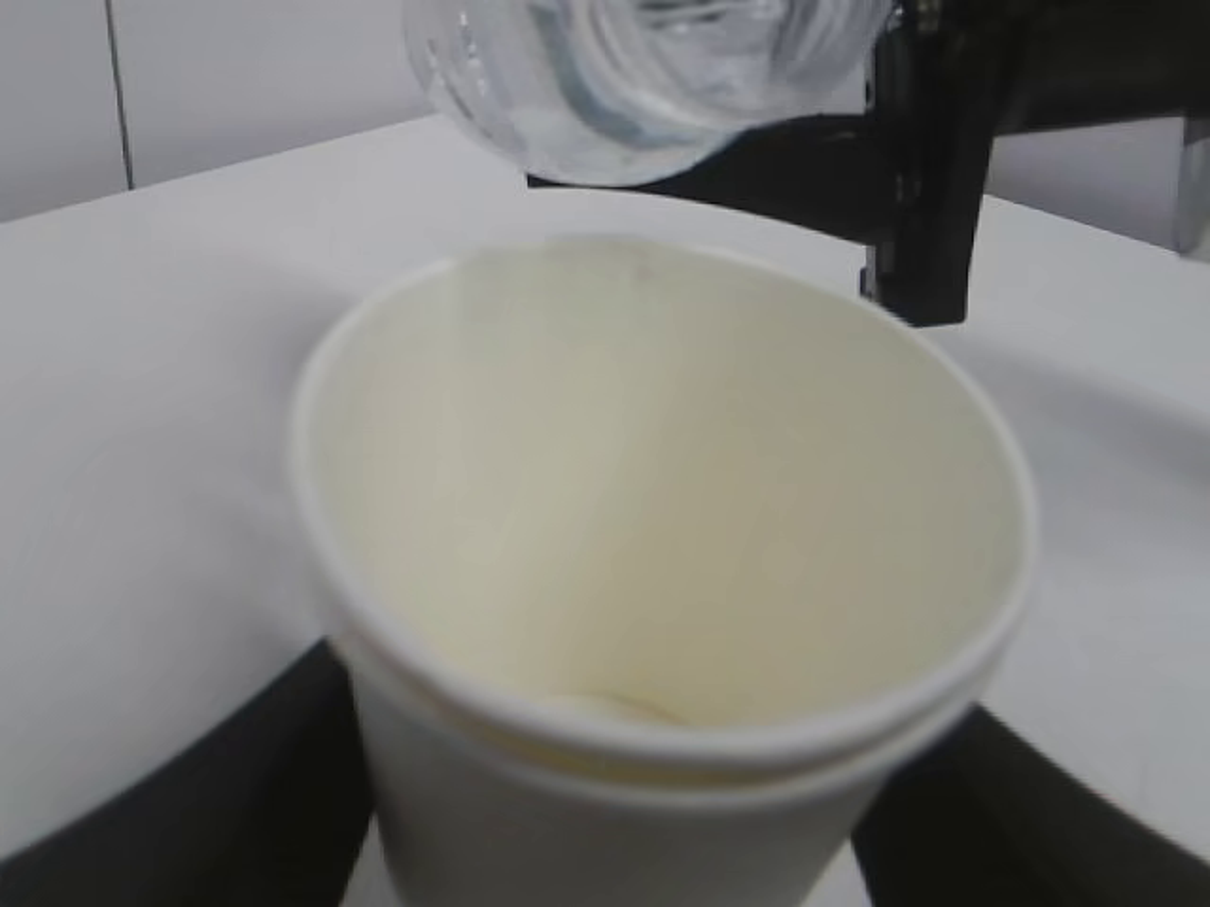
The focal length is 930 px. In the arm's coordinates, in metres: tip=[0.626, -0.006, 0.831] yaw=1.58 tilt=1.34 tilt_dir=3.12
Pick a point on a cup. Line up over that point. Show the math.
Cup: at (662, 567)
Going straight down, the gripper lands: below the image
Gap right in the image: about 0.006 m
Gap up in the image: about 0.021 m
Image right, in the arm's axes = (cos(yaw), sin(yaw)) = (cos(1.58), sin(1.58)) = (-0.009, 1.000)
Image up, in the arm's axes = (-sin(yaw), cos(yaw)) = (-1.000, -0.009)
Move = gap right * image right + gap up * image up = 0.006 * (-0.009, 1.000) + 0.021 * (-1.000, -0.009) = (-0.021, 0.006) m
New position = tip + move = (0.626, -0.006) + (-0.021, 0.006) = (0.605, 0.000) m
Distance to move = sqrt((-0.021)^2 + 0.006^2) = 0.022 m
Lined up before the move (within 0.02 m)? 0.022 >= 0.02, so no
